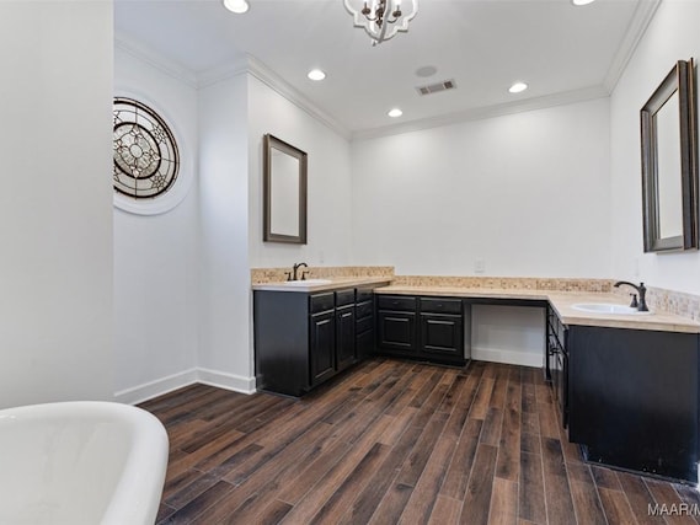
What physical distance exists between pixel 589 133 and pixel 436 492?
371 cm

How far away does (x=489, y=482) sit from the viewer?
1.82 metres

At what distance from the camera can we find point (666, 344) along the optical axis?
6.14 feet

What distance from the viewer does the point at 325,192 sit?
4.26 meters

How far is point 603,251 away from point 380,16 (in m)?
3.12

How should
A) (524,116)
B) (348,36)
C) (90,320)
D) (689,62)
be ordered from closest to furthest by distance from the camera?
(90,320) < (689,62) < (348,36) < (524,116)

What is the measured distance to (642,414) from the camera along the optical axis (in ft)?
6.27

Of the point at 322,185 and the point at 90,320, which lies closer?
the point at 90,320

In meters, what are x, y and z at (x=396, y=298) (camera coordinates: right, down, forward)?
(0.52, 0.40, 3.99)

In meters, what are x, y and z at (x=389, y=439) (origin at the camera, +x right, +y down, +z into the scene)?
(0.25, 1.12, 2.25)

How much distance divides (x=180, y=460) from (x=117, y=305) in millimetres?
1291

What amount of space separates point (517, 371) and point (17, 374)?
3.85 m

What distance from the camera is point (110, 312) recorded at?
4.84 ft

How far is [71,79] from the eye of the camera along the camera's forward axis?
1.36 meters

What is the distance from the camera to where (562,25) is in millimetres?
2668

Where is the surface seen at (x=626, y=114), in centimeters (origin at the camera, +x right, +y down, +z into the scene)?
(231, -124, 307)

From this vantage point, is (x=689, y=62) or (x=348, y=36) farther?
(x=348, y=36)

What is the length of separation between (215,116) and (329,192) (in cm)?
158

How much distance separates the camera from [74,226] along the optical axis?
4.44 ft

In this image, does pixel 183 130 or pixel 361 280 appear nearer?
pixel 183 130

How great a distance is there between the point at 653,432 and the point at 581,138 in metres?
2.93

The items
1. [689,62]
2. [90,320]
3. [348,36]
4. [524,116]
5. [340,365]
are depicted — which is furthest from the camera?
[524,116]

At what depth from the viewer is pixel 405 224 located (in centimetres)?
454
